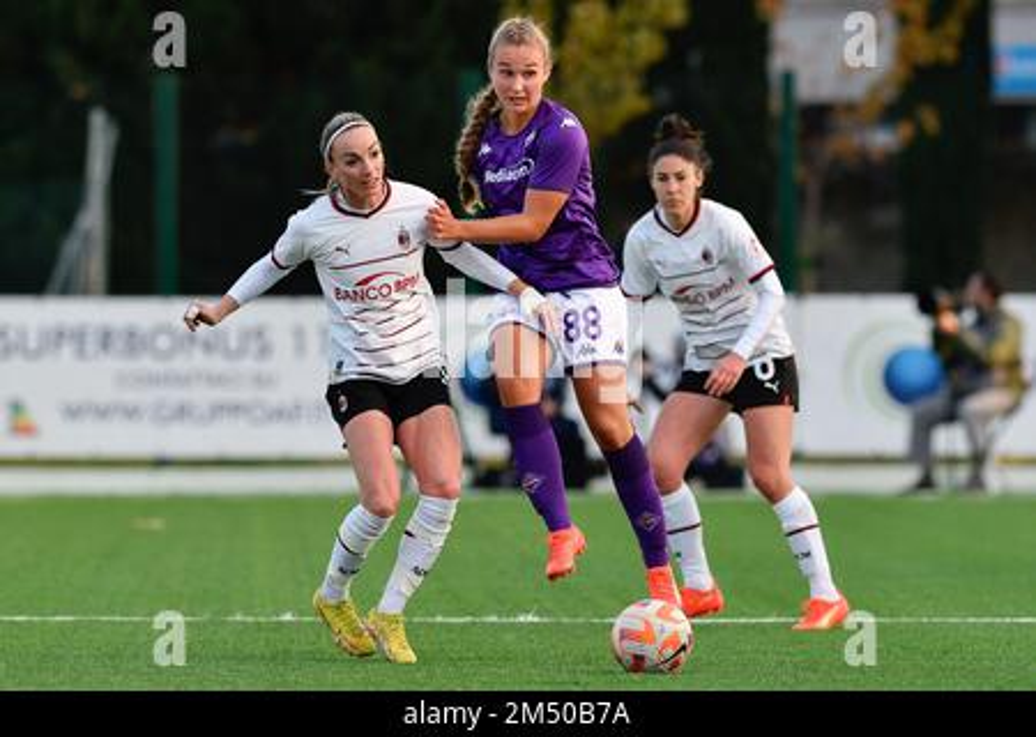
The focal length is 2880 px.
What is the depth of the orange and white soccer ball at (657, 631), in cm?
1046.9
